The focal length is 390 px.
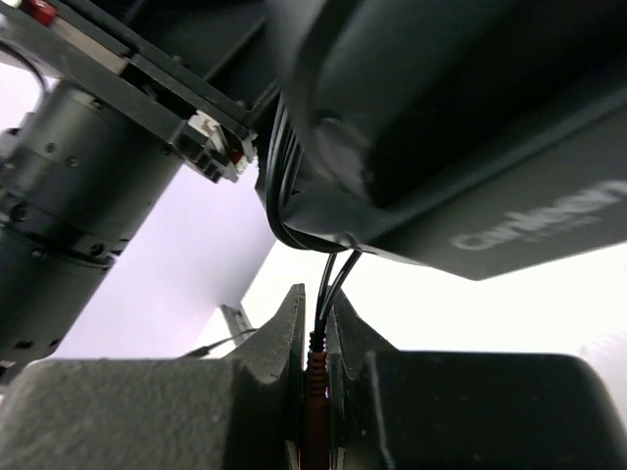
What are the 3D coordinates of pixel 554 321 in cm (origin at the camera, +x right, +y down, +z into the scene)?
(15.3, 5.4, 24.6)

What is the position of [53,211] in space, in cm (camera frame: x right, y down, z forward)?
(-9.5, -0.9, 13.7)

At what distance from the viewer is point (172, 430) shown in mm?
31

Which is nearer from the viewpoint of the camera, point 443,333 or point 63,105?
point 63,105

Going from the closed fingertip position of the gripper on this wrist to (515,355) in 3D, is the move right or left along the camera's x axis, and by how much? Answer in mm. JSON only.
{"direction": "right", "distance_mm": 20}

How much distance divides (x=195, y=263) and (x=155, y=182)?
54.8 centimetres

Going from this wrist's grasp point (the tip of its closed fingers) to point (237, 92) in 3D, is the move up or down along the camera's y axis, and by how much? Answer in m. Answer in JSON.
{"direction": "up", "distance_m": 0.081}

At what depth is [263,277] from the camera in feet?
2.128

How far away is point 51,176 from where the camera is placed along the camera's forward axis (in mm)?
136

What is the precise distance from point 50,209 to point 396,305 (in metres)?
0.297

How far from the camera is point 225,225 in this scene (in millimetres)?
680

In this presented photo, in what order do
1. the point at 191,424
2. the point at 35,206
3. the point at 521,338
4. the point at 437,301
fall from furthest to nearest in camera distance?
the point at 437,301
the point at 521,338
the point at 35,206
the point at 191,424

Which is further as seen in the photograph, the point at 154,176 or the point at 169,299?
the point at 169,299

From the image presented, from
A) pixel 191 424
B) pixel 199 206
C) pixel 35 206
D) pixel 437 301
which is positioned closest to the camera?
pixel 191 424

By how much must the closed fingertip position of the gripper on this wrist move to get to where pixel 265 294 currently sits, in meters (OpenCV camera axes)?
(-0.082, 0.066, 0.462)

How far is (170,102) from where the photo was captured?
0.145 metres

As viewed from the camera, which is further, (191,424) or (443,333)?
(443,333)

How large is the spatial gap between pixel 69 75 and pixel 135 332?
0.630 meters

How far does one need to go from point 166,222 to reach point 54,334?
1.676 ft

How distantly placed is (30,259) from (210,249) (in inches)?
21.68

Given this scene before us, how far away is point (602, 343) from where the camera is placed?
22.0 cm

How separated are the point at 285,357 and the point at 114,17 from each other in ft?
0.469

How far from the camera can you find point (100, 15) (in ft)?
0.452

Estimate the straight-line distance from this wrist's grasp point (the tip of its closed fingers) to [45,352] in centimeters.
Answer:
11.3

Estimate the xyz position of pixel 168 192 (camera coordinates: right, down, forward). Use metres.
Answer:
(-0.245, -0.074, 0.626)

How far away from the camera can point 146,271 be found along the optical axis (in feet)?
2.134

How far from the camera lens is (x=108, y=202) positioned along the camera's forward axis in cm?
14.5
